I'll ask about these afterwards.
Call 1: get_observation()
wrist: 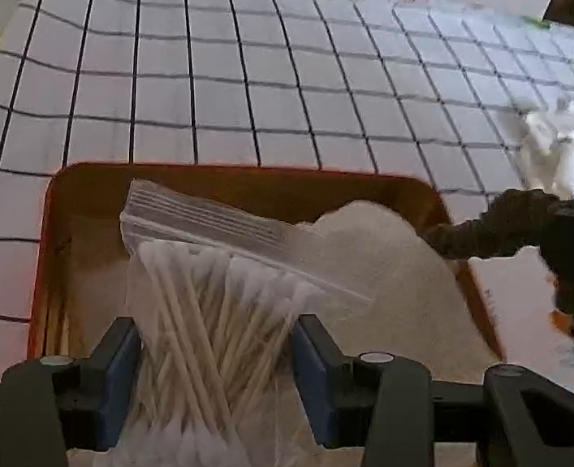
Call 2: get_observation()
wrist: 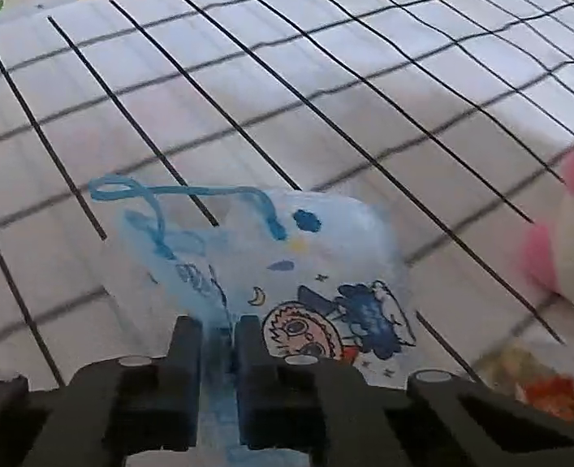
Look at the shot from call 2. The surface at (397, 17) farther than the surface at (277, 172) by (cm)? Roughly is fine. approximately 10 centimetres
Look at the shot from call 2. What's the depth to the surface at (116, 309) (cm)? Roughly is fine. approximately 19 centimetres
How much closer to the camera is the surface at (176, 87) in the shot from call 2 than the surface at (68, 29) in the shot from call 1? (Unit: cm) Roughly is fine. 12 centimetres
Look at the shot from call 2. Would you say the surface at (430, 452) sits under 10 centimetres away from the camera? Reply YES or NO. YES
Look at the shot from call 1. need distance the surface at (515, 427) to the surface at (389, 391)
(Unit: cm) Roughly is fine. approximately 2 centimetres
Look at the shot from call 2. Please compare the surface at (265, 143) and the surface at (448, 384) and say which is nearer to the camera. the surface at (448, 384)
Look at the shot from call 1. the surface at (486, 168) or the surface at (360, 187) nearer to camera the surface at (360, 187)
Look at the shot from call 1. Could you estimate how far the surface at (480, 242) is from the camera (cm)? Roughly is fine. approximately 19 centimetres
